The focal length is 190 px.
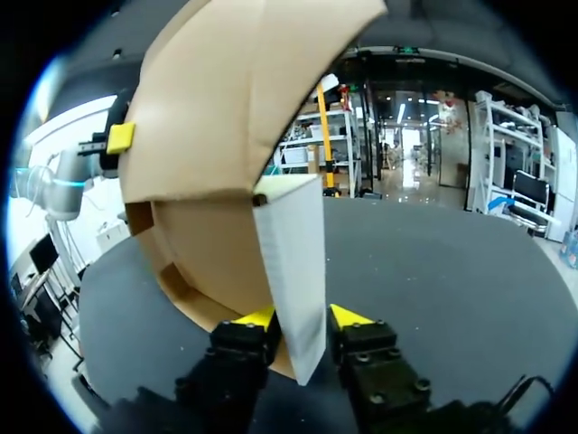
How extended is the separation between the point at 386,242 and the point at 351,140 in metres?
2.407

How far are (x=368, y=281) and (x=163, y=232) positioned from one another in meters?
0.253

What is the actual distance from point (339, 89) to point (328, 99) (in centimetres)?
20.8

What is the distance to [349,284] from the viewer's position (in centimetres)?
21.1

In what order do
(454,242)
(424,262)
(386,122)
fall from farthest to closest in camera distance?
(386,122)
(454,242)
(424,262)

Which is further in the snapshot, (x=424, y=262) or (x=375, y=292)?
(x=424, y=262)

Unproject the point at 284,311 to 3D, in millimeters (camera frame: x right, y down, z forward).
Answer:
(-7, 29, 66)

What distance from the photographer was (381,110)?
380.2 cm

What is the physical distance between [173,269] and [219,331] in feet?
0.609

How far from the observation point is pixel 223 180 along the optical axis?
1.91 inches

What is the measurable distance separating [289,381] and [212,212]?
139 millimetres

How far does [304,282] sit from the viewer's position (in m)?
0.073

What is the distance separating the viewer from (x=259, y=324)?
80 mm

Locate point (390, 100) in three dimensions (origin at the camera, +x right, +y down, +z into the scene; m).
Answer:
(2.254, -3.369, 3.585)

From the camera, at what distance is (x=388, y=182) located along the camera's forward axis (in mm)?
3714

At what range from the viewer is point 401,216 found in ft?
1.245

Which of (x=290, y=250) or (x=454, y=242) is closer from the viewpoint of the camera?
(x=290, y=250)

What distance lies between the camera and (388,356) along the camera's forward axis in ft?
0.191

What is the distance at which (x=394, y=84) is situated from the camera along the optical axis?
3.140 metres

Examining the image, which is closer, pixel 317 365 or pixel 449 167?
pixel 317 365

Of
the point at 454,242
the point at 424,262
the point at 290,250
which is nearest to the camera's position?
the point at 290,250

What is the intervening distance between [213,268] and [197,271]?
0.039 meters

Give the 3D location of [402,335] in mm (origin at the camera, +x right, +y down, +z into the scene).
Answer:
(89, 92, 134)
